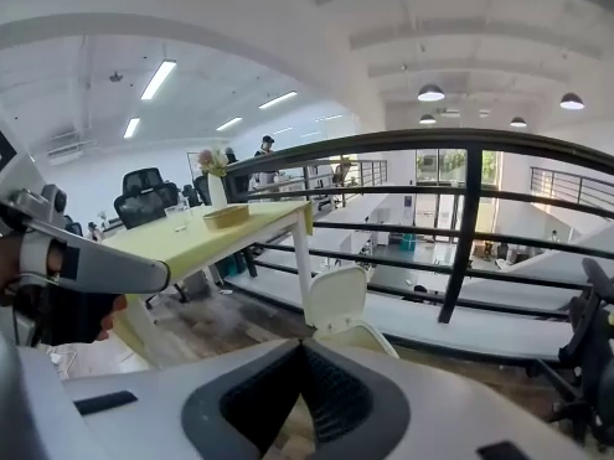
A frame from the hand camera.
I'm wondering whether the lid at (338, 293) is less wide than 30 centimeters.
yes
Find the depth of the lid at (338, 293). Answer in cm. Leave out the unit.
54.5
